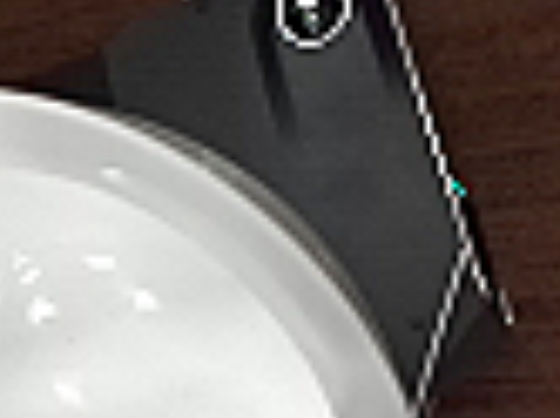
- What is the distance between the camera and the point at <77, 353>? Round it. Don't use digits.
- Sixteen centimetres.
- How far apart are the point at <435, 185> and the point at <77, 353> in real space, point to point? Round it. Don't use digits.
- Thirty-one centimetres.
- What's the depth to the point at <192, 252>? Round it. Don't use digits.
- Fifteen centimetres.
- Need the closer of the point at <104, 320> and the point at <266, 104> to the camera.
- The point at <104, 320>.
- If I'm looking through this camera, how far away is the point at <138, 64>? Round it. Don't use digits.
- Fifty centimetres.
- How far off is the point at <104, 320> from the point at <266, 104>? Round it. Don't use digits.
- Thirty-one centimetres.
